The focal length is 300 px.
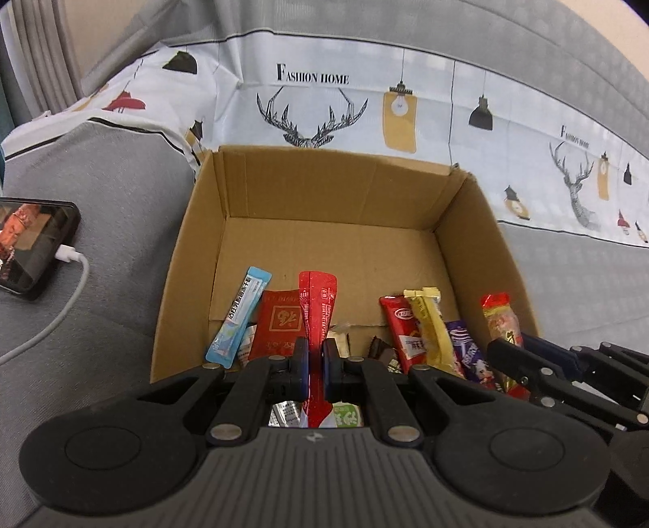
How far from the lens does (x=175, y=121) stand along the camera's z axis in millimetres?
285

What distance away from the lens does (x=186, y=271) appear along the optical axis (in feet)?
0.72

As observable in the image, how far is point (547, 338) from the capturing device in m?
0.34

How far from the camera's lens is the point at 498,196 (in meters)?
0.48

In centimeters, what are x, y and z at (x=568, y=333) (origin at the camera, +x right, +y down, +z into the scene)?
(39.0, 9.5, 34.5)

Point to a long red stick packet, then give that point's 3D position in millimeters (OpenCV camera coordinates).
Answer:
(319,301), at (0, 16, 167)

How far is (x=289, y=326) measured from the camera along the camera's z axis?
0.876 feet

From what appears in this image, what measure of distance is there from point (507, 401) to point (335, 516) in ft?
0.18

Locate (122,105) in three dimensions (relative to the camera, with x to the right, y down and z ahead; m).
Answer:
(-0.228, -0.194, 0.258)

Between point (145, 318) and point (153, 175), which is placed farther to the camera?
point (153, 175)

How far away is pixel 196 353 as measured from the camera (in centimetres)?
23.6

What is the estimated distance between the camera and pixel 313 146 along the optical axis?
46.8 cm

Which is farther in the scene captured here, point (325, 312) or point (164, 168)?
point (164, 168)

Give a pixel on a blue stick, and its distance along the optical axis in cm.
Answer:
[239,321], 27.5 cm

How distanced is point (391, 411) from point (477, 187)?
302 millimetres

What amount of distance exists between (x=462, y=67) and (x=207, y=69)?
1.445 feet

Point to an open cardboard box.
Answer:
(325, 195)

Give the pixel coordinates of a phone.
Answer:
(29,244)

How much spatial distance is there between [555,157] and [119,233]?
78.0cm

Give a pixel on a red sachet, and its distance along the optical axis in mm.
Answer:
(280,325), 269 mm

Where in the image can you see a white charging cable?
[61,313]

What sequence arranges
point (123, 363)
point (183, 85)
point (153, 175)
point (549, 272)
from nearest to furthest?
point (123, 363)
point (153, 175)
point (183, 85)
point (549, 272)

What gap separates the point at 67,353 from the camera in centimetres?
13.8
